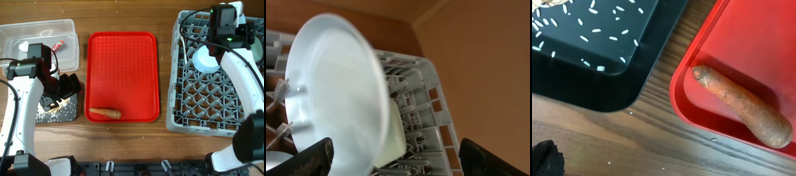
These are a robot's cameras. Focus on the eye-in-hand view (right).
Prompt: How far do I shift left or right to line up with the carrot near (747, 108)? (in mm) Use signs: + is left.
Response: -58

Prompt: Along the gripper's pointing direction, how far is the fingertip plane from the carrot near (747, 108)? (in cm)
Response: 12.3

